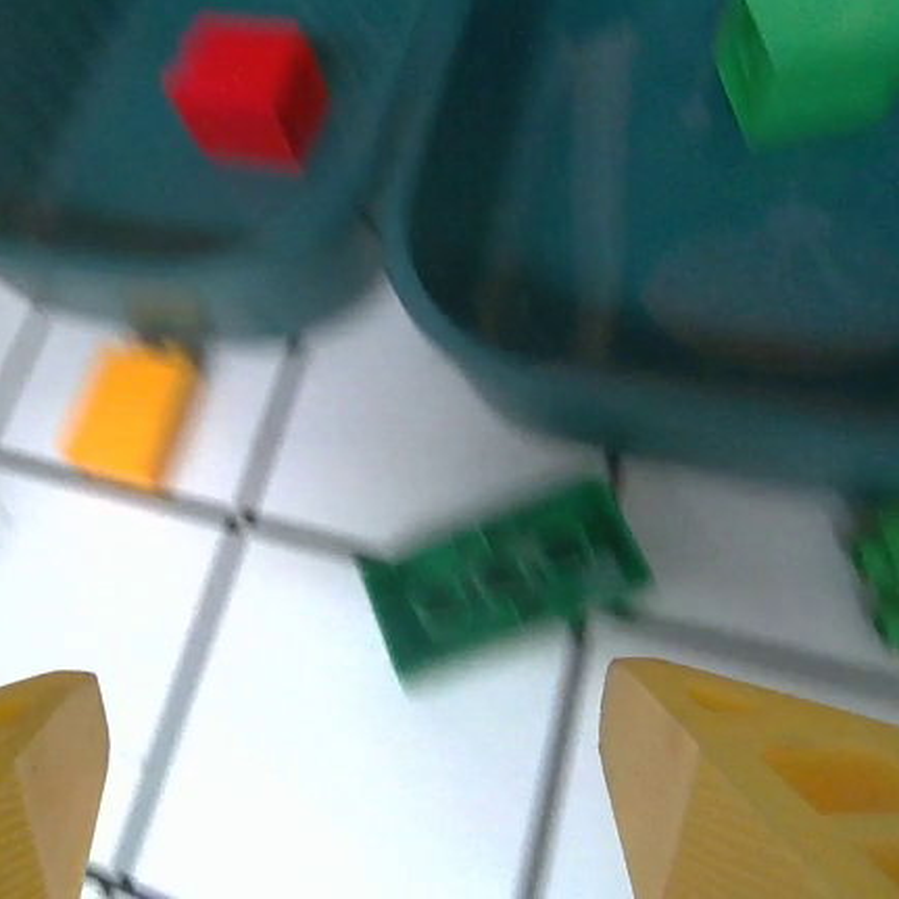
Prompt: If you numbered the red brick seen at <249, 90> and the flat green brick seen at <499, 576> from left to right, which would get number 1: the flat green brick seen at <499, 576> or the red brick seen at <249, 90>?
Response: the red brick

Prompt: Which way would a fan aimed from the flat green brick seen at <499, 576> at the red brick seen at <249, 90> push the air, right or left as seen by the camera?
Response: left

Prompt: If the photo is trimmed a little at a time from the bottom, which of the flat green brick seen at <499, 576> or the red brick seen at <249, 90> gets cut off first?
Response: the flat green brick

